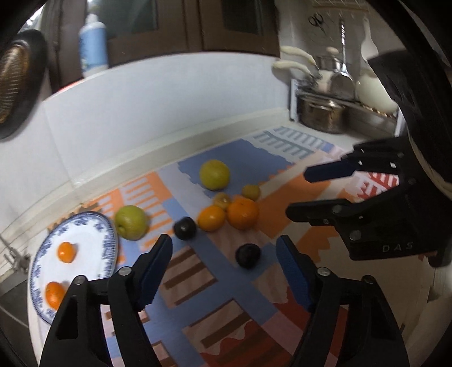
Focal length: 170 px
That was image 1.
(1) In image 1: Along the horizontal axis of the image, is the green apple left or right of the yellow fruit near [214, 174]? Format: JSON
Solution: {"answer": "left"}
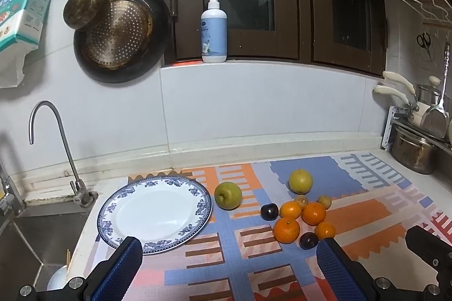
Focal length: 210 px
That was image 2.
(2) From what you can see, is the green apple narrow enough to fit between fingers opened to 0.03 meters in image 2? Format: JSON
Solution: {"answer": false}
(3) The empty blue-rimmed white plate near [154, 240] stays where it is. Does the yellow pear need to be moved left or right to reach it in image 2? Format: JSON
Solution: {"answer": "left"}
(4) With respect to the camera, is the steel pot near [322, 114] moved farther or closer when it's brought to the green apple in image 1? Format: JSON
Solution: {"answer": "closer"}
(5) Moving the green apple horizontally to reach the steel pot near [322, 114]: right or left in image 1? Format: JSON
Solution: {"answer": "right"}
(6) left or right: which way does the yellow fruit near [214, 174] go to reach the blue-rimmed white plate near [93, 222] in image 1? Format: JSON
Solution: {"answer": "left"}
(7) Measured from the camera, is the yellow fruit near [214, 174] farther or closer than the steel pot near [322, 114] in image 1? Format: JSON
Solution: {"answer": "closer"}
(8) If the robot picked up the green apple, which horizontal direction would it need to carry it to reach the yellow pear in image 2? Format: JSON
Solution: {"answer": "right"}
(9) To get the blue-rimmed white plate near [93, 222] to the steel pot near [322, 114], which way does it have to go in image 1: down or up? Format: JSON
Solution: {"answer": "up"}
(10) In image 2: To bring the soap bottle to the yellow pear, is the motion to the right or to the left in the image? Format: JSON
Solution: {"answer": "right"}
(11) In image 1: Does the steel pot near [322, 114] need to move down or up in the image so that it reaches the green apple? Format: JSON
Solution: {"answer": "down"}
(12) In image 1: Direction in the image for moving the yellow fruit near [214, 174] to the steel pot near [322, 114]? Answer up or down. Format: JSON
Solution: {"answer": "up"}
